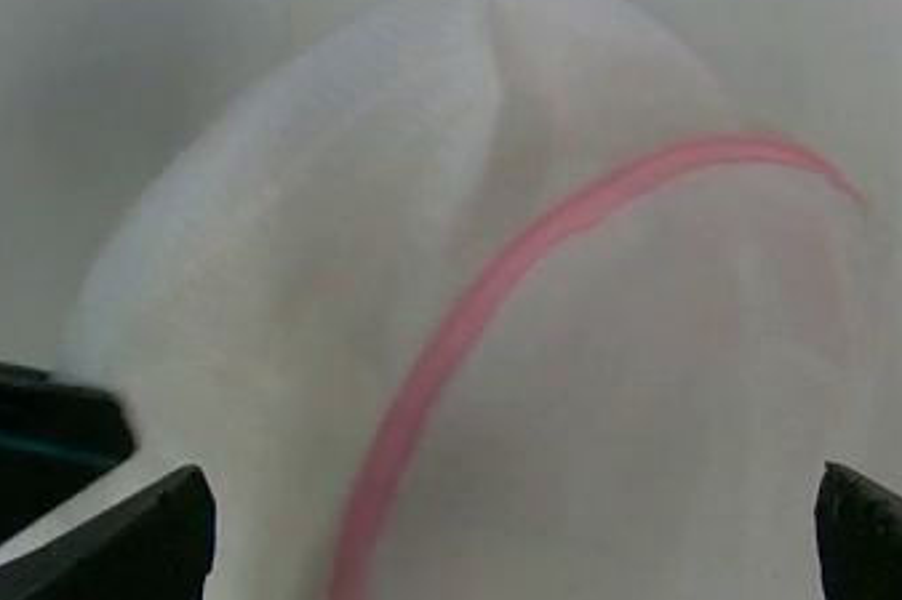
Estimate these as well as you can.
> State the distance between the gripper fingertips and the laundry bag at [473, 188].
Around 0.140 meters, I'd say.
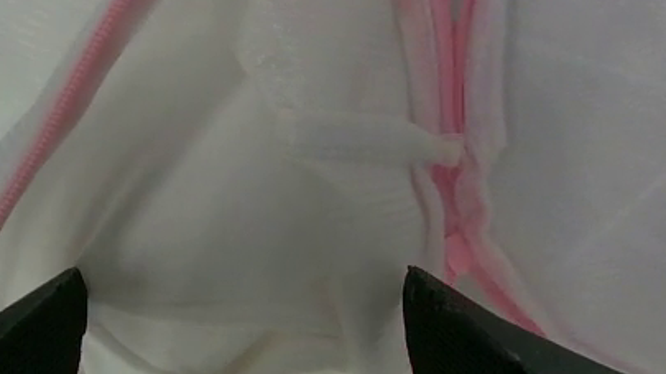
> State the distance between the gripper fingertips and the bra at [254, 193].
Around 0.022 meters, I'd say.
